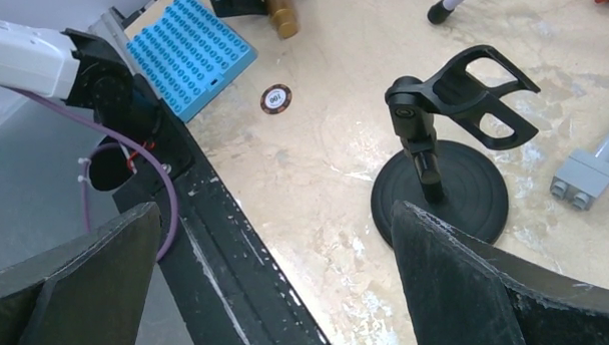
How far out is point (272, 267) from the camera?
432mm

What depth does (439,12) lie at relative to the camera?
45.7cm

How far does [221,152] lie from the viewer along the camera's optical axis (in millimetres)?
514

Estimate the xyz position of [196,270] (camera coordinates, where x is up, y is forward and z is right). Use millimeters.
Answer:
(-103, 456, -114)

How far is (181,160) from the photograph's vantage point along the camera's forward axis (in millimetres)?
522

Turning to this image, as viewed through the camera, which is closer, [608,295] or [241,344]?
[608,295]

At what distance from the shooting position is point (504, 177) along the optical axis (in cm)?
38.9

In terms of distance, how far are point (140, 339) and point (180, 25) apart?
0.415 meters

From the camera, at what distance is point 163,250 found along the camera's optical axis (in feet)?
1.545

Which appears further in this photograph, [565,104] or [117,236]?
[565,104]

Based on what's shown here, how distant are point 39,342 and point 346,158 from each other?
391mm

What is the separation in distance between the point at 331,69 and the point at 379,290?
0.825 feet

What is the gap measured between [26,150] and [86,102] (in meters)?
0.283

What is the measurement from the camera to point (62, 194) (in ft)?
1.903

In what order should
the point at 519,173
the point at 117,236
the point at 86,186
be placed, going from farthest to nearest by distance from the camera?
the point at 86,186 → the point at 519,173 → the point at 117,236

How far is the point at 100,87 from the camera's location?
1.469ft

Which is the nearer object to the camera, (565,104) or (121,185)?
(565,104)

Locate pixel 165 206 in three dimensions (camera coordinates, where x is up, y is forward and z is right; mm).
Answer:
(-39, 503, -163)

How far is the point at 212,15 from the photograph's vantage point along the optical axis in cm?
58.8

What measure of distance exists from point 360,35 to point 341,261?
261mm

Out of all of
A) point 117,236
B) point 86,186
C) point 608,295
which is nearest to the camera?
point 608,295

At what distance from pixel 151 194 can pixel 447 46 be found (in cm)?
37.4

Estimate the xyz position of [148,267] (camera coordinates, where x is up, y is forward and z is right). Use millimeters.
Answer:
(-30, 134, -49)
